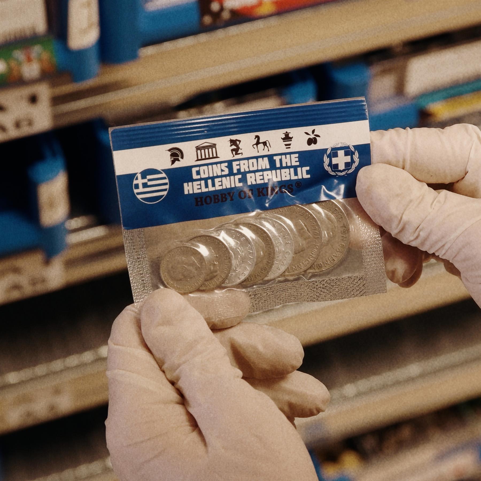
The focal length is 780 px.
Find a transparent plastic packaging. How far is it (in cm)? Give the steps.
Position in the image: (249, 216)
Edges: (120, 205), (376, 226)
Span in pixels = √((376 − 120)² + (226 − 205)²) = 257 px
True span ≈ 10.3 cm
Distance from the camera = focal length × true span ÷ span in pixels = 780 × 10.3 ÷ 257 = 31.3 cm
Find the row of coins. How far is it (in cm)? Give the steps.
Position in the image: (259, 248)
Edges: (160, 272), (348, 226)
Span in pixels = √((348 − 160)² + (272 − 226)²) = 194 px
True span ≈ 7.8 cm
Distance from the camera = focal length × true span ÷ span in pixels = 780 × 7.8 ÷ 194 = 31.4 cm
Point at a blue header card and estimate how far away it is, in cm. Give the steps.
Position in the image: (239, 161)
Edges: (117, 181), (368, 140)
Span in pixels = √((368 − 117)² + (181 − 140)²) = 254 px
True span ≈ 10.0 cm
Distance from the camera = focal length × true span ÷ span in pixels = 780 × 10.0 ÷ 254 = 30.7 cm
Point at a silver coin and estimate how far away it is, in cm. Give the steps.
Position in the image: (333, 235)
Edges: (329, 268), (332, 201)
Span in pixels = √((332 − 329)² + (268 − 201)²) = 67 px
True span ≈ 2.8 cm
Distance from the camera = focal length × true span ÷ span in pixels = 780 × 2.8 ÷ 67 = 32.6 cm
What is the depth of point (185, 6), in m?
0.363
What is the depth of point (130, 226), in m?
0.305
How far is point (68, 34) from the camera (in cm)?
34.0
